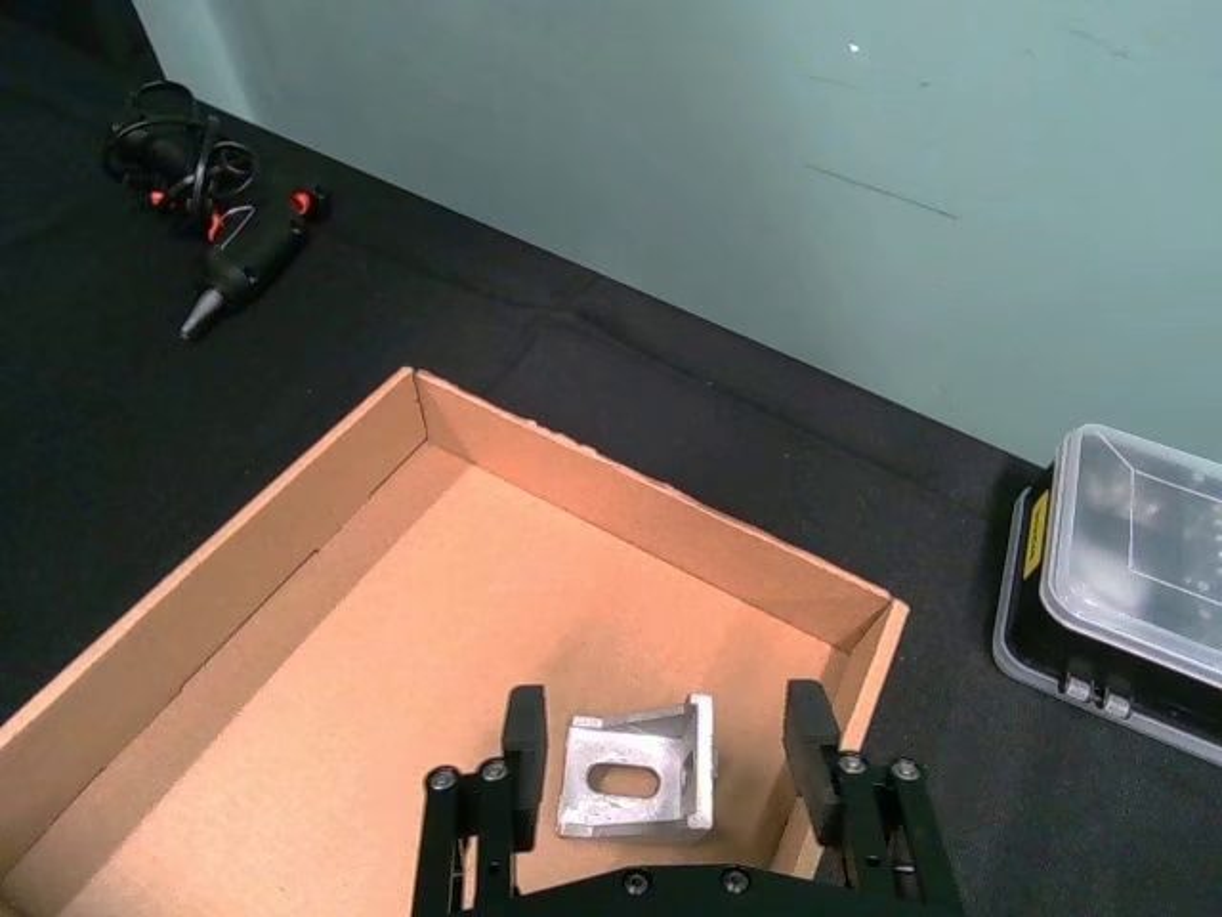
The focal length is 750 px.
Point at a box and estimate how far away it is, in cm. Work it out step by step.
Position in the image: (231, 753)
Endpoints: (94, 645), (898, 639)
Span in pixels = √((898 - 94)² + (645 - 639)²) = 804 px
True span ≈ 23.7 cm
Distance from the camera = focal length × true span / span in pixels = 750 × 23.7 / 804 = 22.1 cm
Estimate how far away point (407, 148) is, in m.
0.817
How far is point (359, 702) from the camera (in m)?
0.246
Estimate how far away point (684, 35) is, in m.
0.567
